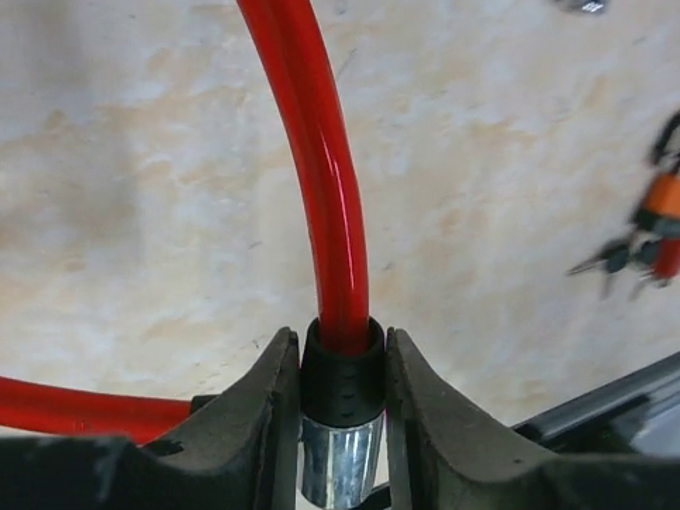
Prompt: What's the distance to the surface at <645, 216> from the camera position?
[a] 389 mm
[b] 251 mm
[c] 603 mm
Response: a

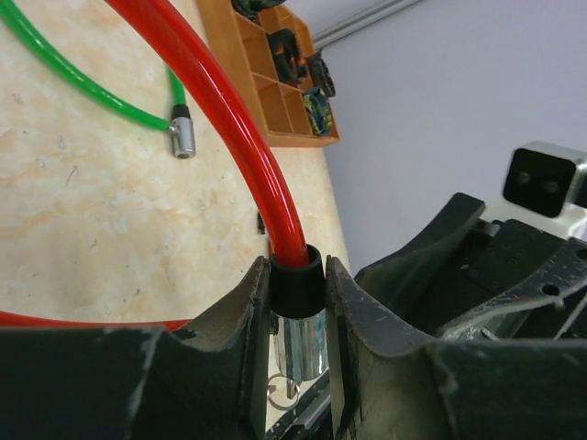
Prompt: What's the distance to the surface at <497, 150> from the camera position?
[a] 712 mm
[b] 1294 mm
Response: a

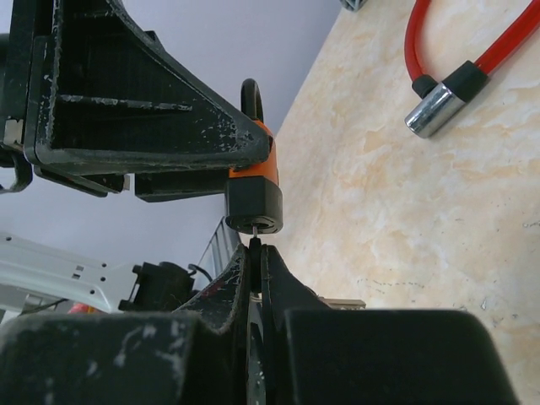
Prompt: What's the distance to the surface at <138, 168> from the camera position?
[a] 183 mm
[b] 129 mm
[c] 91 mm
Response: b

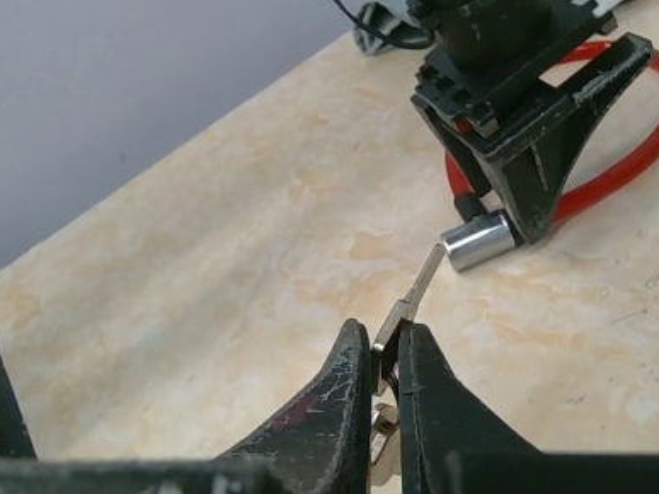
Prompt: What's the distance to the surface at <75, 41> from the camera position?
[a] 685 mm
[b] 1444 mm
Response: a

